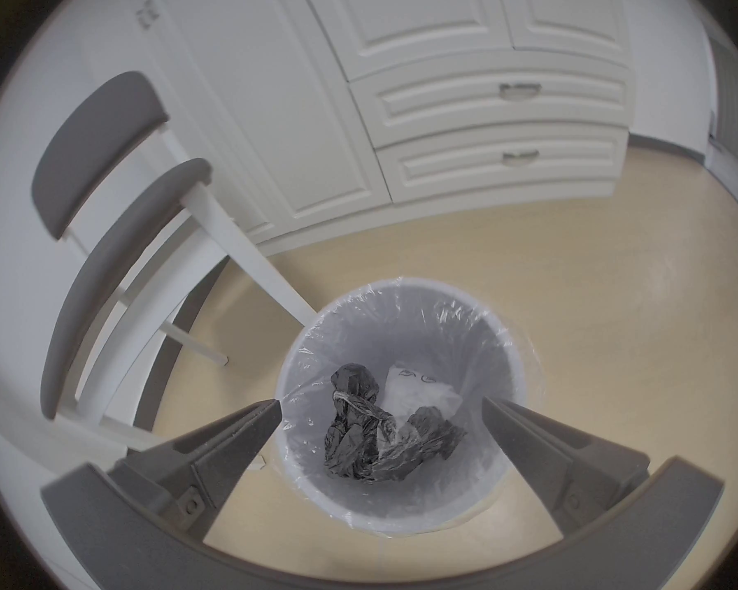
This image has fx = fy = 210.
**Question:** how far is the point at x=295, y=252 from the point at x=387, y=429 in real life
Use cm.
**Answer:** 82.8cm

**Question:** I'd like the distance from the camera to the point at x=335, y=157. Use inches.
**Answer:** 21.2in

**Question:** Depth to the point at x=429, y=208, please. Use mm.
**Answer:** 657mm

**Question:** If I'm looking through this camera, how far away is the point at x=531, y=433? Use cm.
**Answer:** 5.0cm

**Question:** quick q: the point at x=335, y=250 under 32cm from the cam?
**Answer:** no

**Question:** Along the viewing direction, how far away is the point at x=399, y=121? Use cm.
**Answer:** 43.9cm

